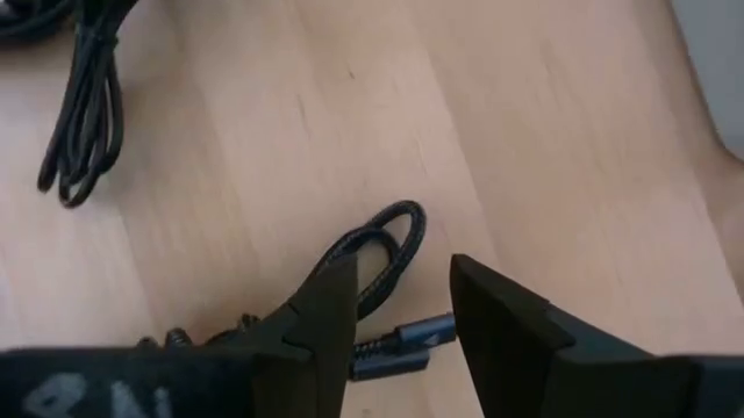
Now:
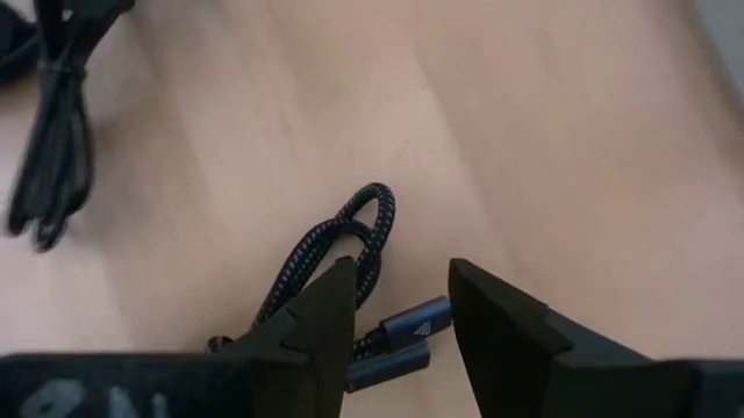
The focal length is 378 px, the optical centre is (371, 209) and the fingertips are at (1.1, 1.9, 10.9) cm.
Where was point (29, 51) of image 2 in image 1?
[61, 14]
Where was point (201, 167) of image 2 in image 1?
[221, 140]
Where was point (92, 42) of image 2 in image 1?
[124, 11]
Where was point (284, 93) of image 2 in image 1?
[303, 77]
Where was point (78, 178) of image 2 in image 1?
[109, 141]
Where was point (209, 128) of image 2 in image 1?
[231, 103]
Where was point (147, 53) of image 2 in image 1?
[173, 24]
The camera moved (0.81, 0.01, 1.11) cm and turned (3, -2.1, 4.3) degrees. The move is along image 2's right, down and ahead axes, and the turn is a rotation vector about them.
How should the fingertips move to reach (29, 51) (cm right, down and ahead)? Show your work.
Same point in image 1: (61, 14)
Lens distortion: small
Corrected for the turn = (61, 14) rotated by (-3, 2.1, -4.3) degrees = (78, 65)
Parallax in x = 78 - 29 = 49 px
Pixels from centre = 78 - 371 = -293 px
Depth = (focal length × move right - pixels from centre × move ahead) / parallax = (378 × 0.81 - (-293) × 1.11) / 49 = (306.18 - (-325.23)) / 49 = 631.41 / 49 = 12.9 cm
Right of the camera ≈ -11.8 cm
Down from the camera ≈ -5.5 cm
From the fingertips = (right, down, depth) - fingertips = (-11.8, -5.5, 12.9) - (1.1, 1.9, 10.9) = (-12.9, -7.4, 2.0) cm
Would the fingertips close on that exact spot? no
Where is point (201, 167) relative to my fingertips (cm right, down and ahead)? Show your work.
Same point in image 1: (221, 140)
Lens distortion: small
Corrected for the turn = (221, 140) rotated by (-3, 2.1, -4.3) degrees = (234, 172)
Parallax in x = 234 - 201 = 33 px
Pixels from centre = 234 - 371 = -137 px
Depth = (focal length × move right - pixels from centre × move ahead) / parallax = (378 × 0.81 - (-137) × 1.11) / 33 = (306.18 - (-152.07)) / 33 = 458.25 / 33 = 13.9 cm
Right of the camera = (x - centre x) × depth / focal length = (201 - 371) × 13.9 / 378 = -6.3 cm
Down from the camera = (y - centre y) × depth / focal length = (167 - 209) × 13.9 / 378 = -1.5 cm
From the fingertips = (right, down, depth) - fingertips = (-6.3, -1.5, 13.9) - (1.1, 1.9, 10.9) = (-7.4, -3.4, 3.0) cm
Would the fingertips close on that exact spot? no
